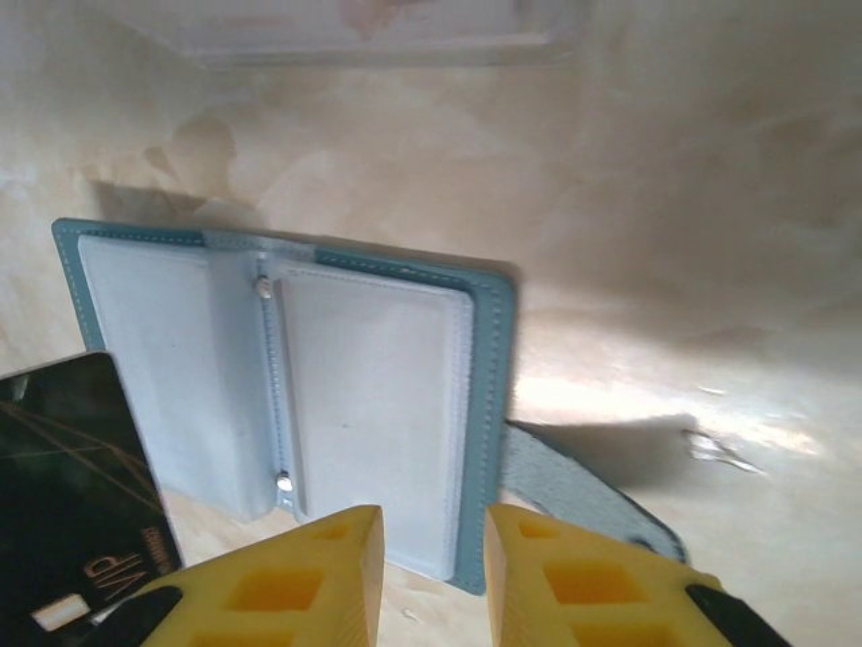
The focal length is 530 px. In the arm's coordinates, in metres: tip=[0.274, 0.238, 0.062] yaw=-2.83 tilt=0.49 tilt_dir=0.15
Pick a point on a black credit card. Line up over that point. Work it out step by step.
Black credit card: pixel (85, 529)
Where the gripper would land: (529, 398)
Gap right in the picture ≈ -0.077 m
Gap up in the picture ≈ -0.017 m
Picture right, in the arm's axes = (cos(yaw), sin(yaw)) = (cos(-2.83), sin(-2.83)) = (-0.952, -0.307)
Picture up, in the arm's axes = (-sin(yaw), cos(yaw)) = (0.307, -0.952)
Move = gap right * picture right + gap up * picture up = -0.077 * (-0.952, -0.307) + (-0.017) * (0.307, -0.952) = (0.068, 0.040) m
Goal = tip + move = (0.274, 0.238) + (0.068, 0.040) = (0.342, 0.278) m
Distance to move = sqrt(0.068^2 + 0.040^2) = 0.079 m
Lined up already (within 0.02 m)? 0.079 >= 0.02, so no
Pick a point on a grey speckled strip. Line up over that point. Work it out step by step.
Grey speckled strip: pixel (548, 479)
Where the gripper would land: (529, 398)
Gap right in the picture ≈ 0.008 m
Gap up in the picture ≈ -0.020 m
Picture right, in the arm's axes = (cos(yaw), sin(yaw)) = (cos(-2.83), sin(-2.83)) = (-0.952, -0.307)
Picture up, in the arm's axes = (-sin(yaw), cos(yaw)) = (0.307, -0.952)
Move = gap right * picture right + gap up * picture up = 0.008 * (-0.952, -0.307) + (-0.020) * (0.307, -0.952) = (-0.014, 0.017) m
Goal = tip + move = (0.274, 0.238) + (-0.014, 0.017) = (0.260, 0.255) m
Distance to move = sqrt((-0.014)^2 + 0.017^2) = 0.022 m
Lined up already (within 0.02 m)? 0.022 >= 0.02, so no
